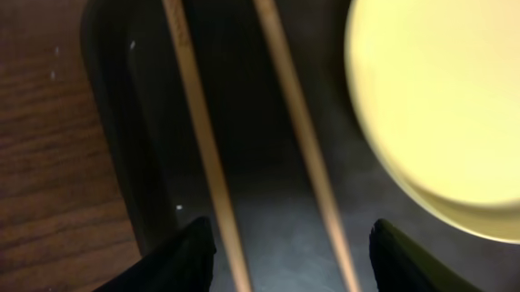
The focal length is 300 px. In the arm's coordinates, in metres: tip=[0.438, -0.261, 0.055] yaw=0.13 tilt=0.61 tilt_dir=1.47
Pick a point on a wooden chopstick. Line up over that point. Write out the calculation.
Wooden chopstick: at (229, 240)
Spot straight below the gripper: (274, 210)
Error right in the image: about -0.022 m
Error up in the image: about -0.014 m
Image right, in the arm's axes = (cos(yaw), sin(yaw)) = (cos(0.13), sin(0.13)) = (0.992, 0.130)
Image up, in the arm's axes = (-sin(yaw), cos(yaw)) = (-0.130, 0.992)
Move = error right * image right + error up * image up = -0.022 * (0.992, 0.130) + (-0.014) * (-0.130, 0.992) = (-0.020, -0.017) m
Target = tip + move = (0.438, -0.261) + (-0.020, -0.017) = (0.418, -0.278) m
Distance to move = sqrt((-0.020)^2 + (-0.017)^2) = 0.026 m
Lined up before the move (within 0.02 m)? 0.026 >= 0.02, so no
